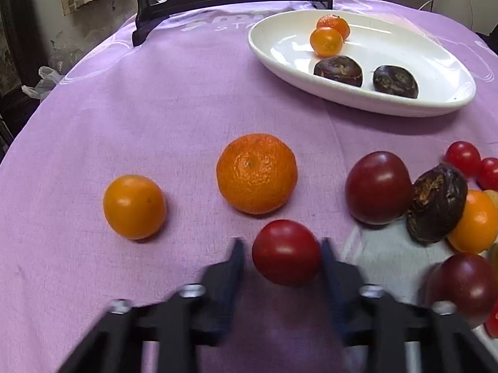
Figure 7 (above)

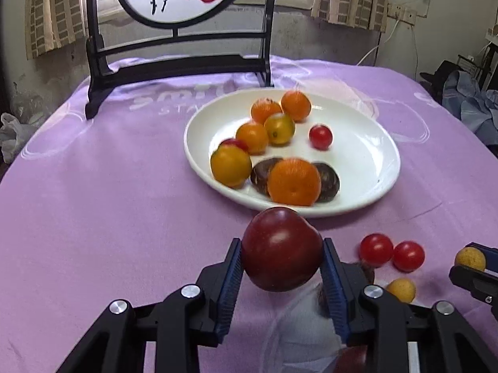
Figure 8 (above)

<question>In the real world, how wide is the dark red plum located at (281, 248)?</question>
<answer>3.7 cm</answer>
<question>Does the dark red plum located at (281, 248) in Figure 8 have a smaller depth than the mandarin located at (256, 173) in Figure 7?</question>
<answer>yes</answer>
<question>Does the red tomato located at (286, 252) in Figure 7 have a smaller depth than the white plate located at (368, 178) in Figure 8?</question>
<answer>yes</answer>
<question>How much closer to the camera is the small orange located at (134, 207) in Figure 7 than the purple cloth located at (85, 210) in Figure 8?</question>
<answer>8.8 cm</answer>
